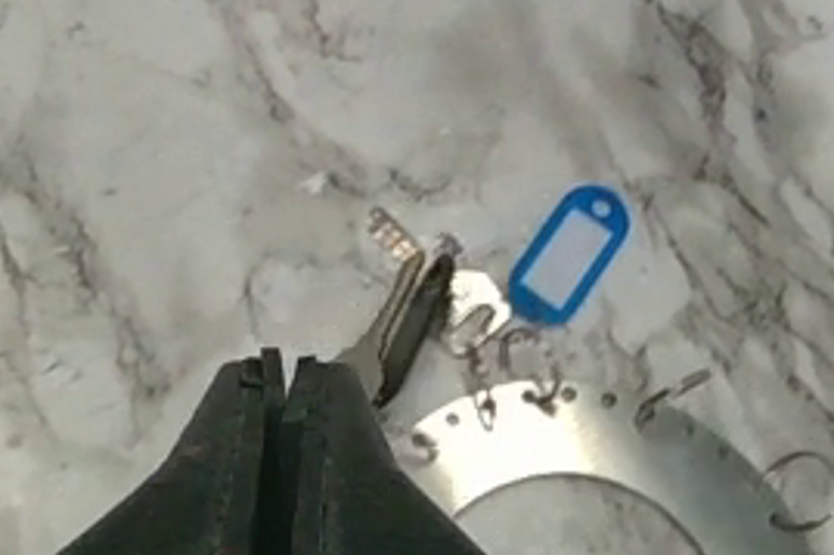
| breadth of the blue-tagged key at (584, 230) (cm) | 2.3 |
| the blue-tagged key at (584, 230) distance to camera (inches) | 14.5 |
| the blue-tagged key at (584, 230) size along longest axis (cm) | 4.8 |
